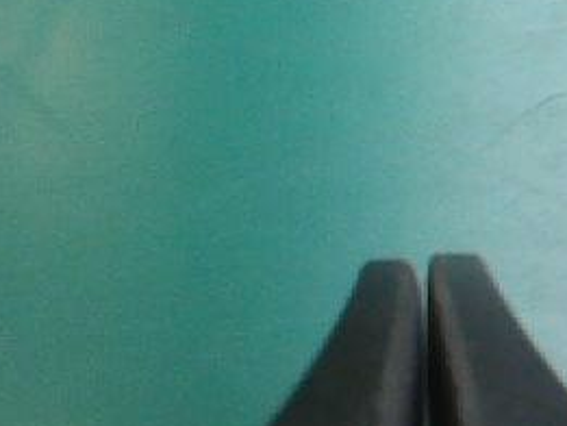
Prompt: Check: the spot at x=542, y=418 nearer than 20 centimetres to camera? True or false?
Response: true

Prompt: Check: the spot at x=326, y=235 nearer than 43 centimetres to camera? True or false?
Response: true

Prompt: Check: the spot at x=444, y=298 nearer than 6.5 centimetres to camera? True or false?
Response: false

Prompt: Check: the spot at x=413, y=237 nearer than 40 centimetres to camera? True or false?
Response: true

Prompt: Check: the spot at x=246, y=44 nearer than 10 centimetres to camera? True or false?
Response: false

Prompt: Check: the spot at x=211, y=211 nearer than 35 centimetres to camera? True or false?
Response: true

